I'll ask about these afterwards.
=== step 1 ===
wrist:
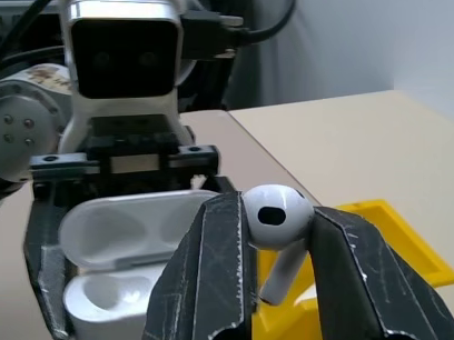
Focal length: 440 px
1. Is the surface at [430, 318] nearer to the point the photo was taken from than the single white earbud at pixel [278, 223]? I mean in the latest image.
yes
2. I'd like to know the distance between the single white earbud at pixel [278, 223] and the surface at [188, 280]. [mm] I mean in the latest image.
34 mm
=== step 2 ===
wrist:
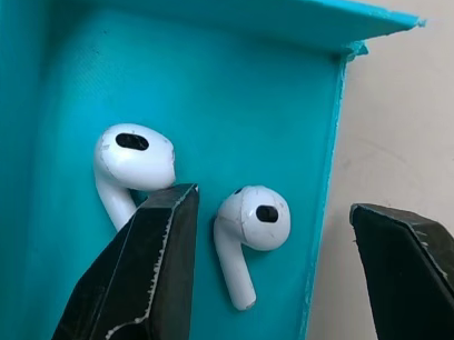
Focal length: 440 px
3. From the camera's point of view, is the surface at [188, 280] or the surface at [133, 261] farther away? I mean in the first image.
the surface at [133, 261]
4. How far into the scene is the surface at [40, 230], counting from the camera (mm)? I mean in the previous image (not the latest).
154 mm
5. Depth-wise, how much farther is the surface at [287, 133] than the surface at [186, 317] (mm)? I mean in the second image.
27 mm
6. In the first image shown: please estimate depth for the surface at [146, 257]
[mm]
137 mm
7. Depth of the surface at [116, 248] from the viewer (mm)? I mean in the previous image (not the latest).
136 mm
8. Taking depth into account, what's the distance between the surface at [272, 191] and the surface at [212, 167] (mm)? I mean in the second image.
17 mm
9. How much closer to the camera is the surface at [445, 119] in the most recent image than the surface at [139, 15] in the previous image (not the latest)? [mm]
30 mm
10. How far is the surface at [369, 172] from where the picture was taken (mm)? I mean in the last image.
120 mm
